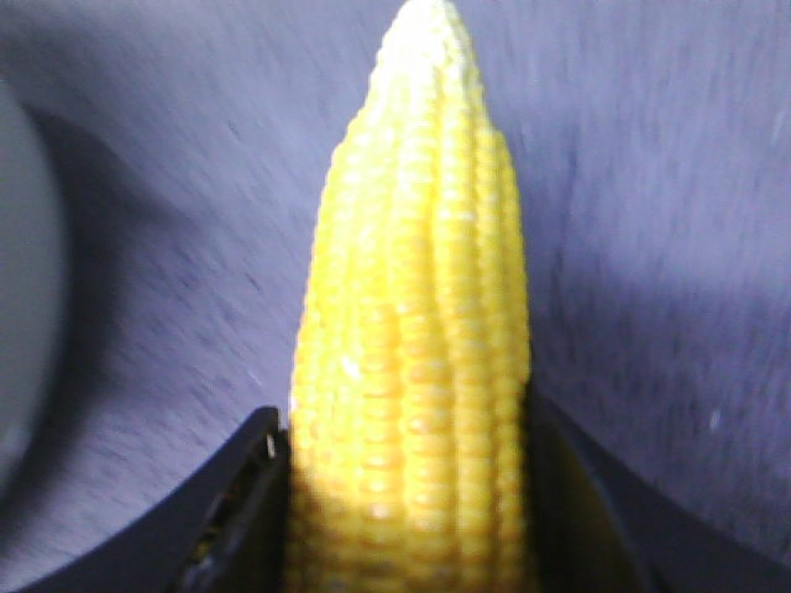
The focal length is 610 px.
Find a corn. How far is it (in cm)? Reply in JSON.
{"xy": [413, 363], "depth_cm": 10.2}
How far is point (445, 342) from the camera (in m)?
0.10
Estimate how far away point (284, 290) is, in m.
0.22
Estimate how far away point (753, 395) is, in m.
0.18
